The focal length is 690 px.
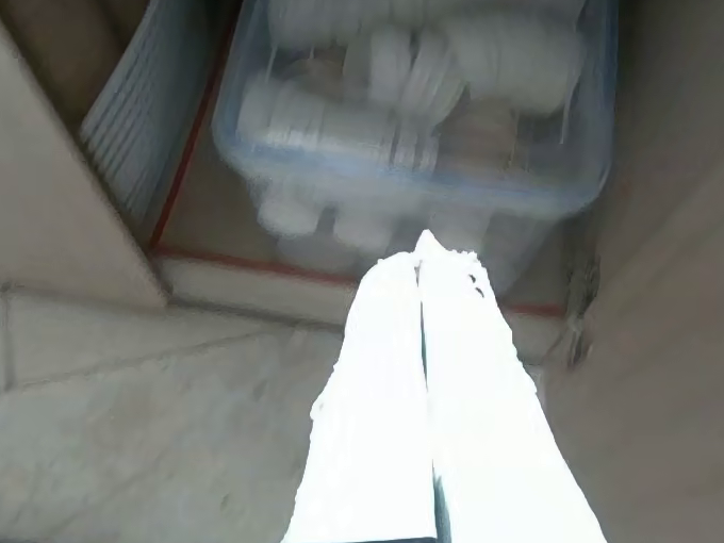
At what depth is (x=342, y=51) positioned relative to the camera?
590 mm

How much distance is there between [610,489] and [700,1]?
0.35 m

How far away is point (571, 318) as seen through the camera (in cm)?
62.0

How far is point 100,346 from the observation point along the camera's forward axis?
77.3 centimetres

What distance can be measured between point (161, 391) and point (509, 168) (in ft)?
1.50

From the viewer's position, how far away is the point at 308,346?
2.558 feet

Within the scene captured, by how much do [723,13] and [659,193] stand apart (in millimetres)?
119

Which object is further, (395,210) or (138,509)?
(138,509)

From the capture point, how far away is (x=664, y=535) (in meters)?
0.42

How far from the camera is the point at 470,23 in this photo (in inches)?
22.98

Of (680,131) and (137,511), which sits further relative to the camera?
(137,511)

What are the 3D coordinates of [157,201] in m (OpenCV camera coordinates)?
(-0.220, -0.074, 0.736)

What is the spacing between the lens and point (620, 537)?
0.49 metres

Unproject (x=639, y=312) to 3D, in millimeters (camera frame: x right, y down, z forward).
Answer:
(198, 30, 485)

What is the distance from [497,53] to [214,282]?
35.7cm

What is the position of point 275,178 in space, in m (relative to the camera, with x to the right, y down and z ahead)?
(-0.071, -0.075, 0.562)

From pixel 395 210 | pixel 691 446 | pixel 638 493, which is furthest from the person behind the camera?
pixel 395 210

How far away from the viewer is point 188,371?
0.76m

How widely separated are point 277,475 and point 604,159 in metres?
0.45

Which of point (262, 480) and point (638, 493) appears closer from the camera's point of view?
point (638, 493)

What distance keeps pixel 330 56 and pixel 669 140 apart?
0.912ft

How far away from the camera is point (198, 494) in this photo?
0.70m

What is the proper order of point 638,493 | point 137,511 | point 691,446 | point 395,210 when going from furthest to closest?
point 137,511
point 395,210
point 638,493
point 691,446
